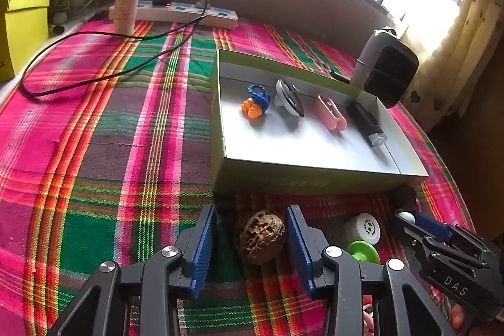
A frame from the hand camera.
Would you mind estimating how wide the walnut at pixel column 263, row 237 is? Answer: My estimate is 2.5 cm.
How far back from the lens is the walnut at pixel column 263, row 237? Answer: About 10.9 cm from the camera.
